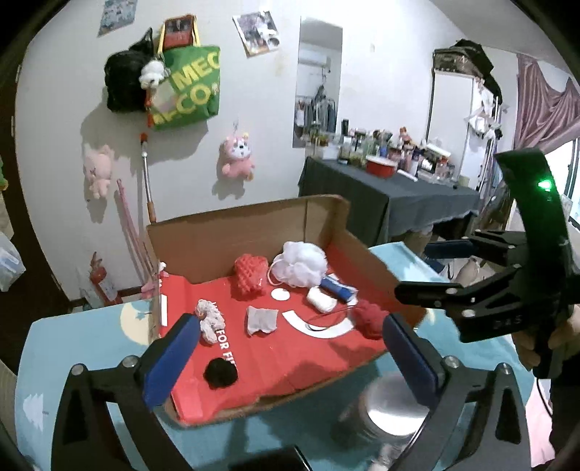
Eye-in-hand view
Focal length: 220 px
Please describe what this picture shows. An open cardboard box with a red inside holds several small items on a blue-covered table, with black gripper jaws in front and a cluttered room behind.
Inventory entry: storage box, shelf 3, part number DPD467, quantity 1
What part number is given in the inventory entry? DPD467
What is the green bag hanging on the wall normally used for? carrying things
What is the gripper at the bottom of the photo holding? nothing
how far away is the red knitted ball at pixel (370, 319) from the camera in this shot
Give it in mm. Approx. 306 mm.
